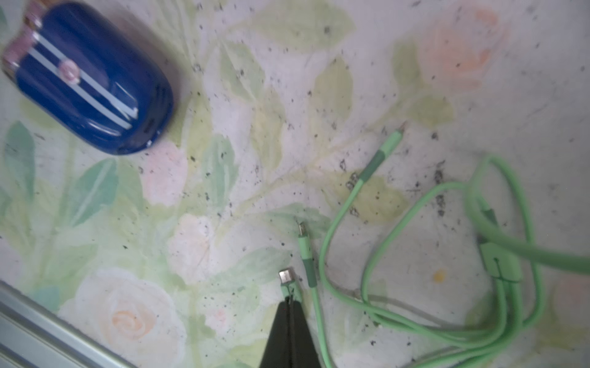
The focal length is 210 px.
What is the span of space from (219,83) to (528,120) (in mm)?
183

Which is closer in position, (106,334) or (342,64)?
(342,64)

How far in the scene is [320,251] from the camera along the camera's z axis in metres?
0.132

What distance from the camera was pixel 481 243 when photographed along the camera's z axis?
0.416 ft

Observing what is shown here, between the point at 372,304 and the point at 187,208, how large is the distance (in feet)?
0.437

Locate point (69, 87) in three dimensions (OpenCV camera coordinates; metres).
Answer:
(-0.104, -0.047, 0.098)

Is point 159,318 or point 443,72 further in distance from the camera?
point 159,318

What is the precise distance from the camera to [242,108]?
0.126 meters

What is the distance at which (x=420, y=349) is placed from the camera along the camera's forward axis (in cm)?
13.5

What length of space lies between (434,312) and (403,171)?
0.287 feet

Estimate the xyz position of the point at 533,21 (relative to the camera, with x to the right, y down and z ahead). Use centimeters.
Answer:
(13.6, -8.9, 11.6)

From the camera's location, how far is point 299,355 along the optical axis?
0.063 metres

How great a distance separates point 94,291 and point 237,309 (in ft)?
0.334

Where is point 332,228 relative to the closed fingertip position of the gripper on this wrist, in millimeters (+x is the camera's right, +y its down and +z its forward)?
(26, -30, 34)

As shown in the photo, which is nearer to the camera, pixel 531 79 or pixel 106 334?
pixel 531 79

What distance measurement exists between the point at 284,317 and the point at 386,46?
14.3cm

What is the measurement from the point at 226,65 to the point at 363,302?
16.3 centimetres

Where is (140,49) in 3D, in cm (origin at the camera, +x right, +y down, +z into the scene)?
(-8.3, -7.5, 11.5)

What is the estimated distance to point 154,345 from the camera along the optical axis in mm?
145

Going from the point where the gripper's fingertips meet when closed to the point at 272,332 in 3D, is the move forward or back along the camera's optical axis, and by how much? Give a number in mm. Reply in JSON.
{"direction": "back", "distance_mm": 22}

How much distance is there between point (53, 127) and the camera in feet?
0.437

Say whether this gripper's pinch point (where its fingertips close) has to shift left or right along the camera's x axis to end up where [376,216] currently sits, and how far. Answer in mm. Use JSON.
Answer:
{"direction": "right", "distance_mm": 53}

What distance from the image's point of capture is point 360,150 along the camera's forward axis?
126 mm

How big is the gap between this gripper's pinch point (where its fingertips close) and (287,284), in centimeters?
4.0

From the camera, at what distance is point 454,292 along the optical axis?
13.1 cm
